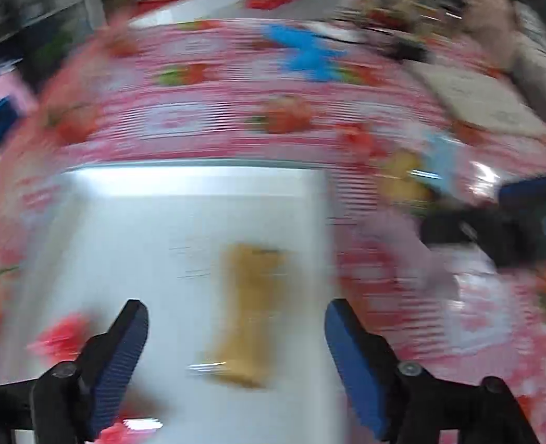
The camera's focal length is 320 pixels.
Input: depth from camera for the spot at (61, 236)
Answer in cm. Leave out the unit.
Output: 22.2
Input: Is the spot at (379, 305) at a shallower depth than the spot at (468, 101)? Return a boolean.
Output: True
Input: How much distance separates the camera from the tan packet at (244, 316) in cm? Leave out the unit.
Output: 19.7
